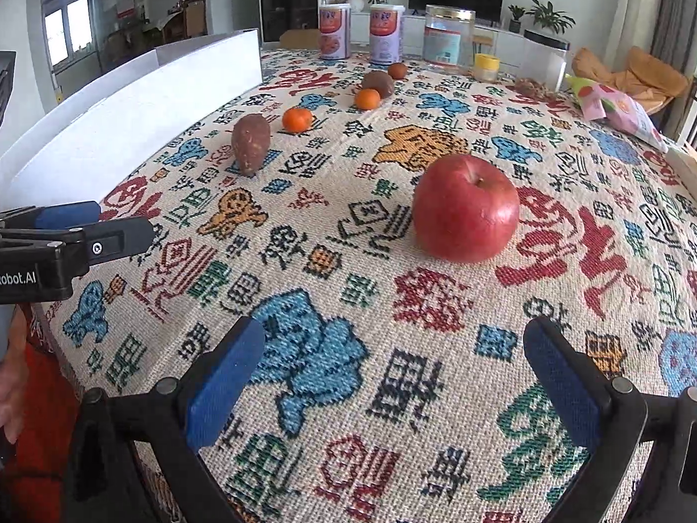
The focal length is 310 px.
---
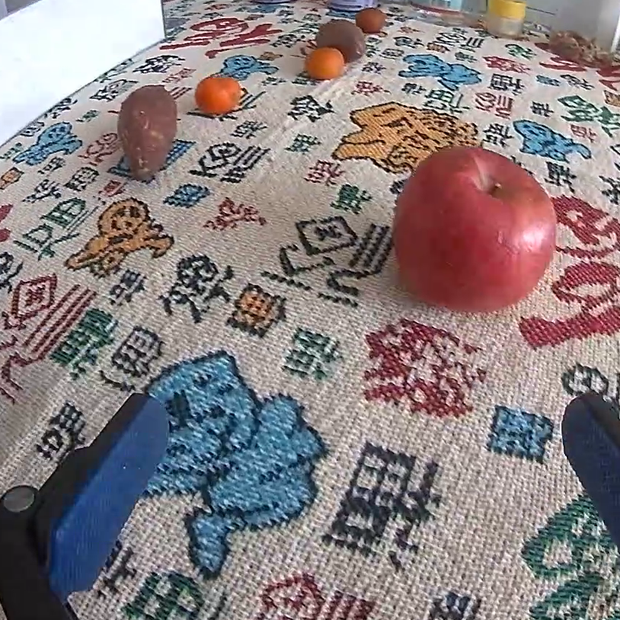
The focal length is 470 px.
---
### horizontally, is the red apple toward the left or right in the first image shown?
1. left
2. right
2. right

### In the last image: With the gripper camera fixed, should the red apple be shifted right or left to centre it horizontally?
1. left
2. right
1. left

